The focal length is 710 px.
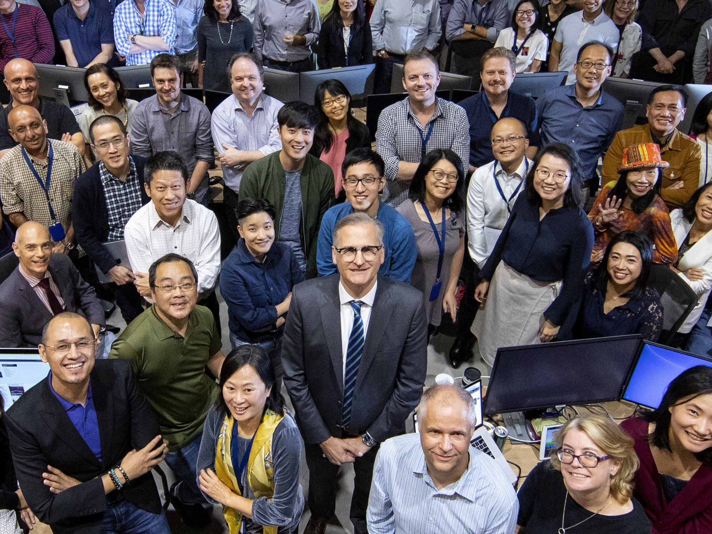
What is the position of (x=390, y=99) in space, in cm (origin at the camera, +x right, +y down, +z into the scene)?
(20, -123, 509)

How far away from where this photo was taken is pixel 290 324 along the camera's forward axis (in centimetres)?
322

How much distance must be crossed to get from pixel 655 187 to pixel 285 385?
102 inches

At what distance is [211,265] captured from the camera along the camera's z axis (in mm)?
3862

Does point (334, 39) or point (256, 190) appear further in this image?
point (334, 39)

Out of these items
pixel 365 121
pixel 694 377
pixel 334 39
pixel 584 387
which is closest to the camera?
pixel 694 377

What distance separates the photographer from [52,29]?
19.4 feet

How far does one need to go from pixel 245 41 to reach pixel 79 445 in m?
3.85

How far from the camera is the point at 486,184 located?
4197 millimetres

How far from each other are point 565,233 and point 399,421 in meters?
1.32

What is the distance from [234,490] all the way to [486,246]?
2.13m

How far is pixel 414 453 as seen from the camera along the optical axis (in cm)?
269

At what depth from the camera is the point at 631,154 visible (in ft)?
14.8

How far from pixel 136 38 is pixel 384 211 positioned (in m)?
3.14

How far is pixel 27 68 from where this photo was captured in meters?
4.23

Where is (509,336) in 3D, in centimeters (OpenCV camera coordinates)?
(85, 38, 428)

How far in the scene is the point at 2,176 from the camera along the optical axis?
161 inches

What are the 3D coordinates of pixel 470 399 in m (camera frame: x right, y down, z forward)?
(0.49, 0.59, 3.39)

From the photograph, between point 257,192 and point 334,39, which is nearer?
point 257,192

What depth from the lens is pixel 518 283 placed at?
4093mm

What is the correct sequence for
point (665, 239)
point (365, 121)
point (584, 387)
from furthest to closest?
point (365, 121) > point (665, 239) > point (584, 387)

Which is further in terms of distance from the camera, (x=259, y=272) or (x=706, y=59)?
(x=706, y=59)

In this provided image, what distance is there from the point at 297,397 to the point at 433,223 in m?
1.47
